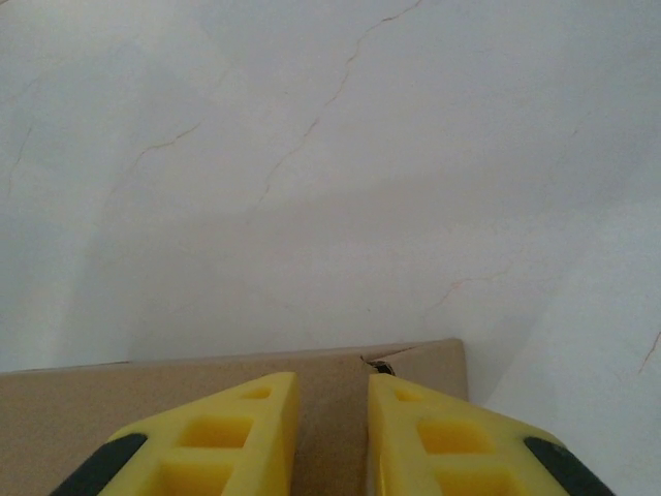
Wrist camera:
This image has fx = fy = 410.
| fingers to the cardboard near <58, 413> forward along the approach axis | 0.050 m |
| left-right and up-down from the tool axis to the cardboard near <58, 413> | 0.116 m to the left / 0.067 m down |
